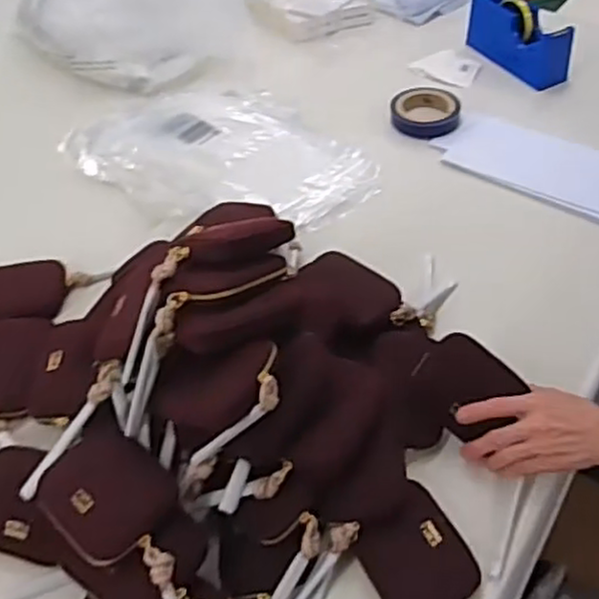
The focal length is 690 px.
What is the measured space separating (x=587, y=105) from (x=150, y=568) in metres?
0.919

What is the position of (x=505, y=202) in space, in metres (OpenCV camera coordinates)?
(0.294, -0.138, 0.949)

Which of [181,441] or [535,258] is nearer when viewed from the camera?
[181,441]

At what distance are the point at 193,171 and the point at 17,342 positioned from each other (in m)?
0.331

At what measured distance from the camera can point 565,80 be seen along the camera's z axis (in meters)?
1.132

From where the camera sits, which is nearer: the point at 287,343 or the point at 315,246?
the point at 287,343

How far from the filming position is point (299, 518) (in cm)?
64.6

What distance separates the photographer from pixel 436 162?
1.014m

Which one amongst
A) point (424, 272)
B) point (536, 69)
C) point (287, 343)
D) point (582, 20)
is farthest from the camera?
point (582, 20)

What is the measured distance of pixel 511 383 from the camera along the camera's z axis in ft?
2.288

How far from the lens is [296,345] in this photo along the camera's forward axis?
657 mm

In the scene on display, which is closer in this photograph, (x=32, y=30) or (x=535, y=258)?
(x=535, y=258)

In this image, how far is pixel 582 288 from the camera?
2.745 feet

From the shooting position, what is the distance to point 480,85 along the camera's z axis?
1148 mm

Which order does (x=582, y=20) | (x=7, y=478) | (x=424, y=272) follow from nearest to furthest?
(x=7, y=478) < (x=424, y=272) < (x=582, y=20)

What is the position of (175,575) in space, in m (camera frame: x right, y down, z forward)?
(-0.089, 0.207, 0.607)

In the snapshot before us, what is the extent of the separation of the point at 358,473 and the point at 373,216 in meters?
0.386

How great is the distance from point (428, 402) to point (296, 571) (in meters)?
0.197

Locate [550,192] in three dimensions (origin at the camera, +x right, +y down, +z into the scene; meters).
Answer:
(0.362, -0.153, 0.949)

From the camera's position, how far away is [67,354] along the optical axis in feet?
2.549

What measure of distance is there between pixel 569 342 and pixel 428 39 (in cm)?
71.4

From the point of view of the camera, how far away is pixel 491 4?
1121 millimetres

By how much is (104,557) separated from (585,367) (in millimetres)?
503
